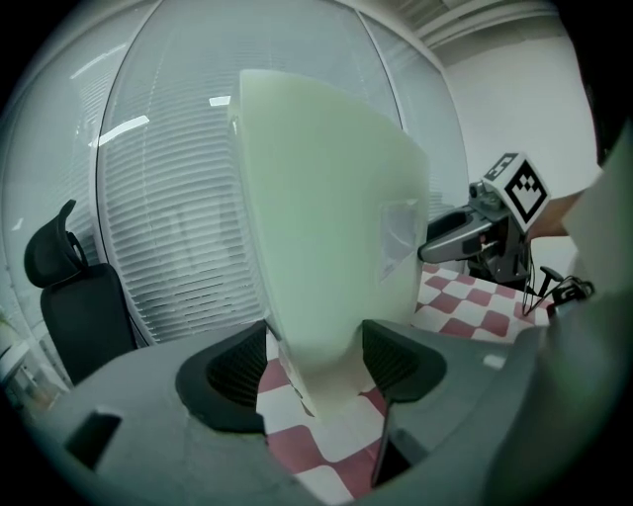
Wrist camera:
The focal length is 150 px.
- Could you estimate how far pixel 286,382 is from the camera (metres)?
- Its depth is about 0.204 m.
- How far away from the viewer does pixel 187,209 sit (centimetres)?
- About 28.9 cm from the camera.
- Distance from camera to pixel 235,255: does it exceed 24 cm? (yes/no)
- Yes
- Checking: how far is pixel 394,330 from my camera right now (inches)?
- 2.5 in from the camera.
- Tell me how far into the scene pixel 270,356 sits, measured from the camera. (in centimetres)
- The depth is 26.1 cm.
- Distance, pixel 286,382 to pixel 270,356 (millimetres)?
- Around 72 mm, point to point.
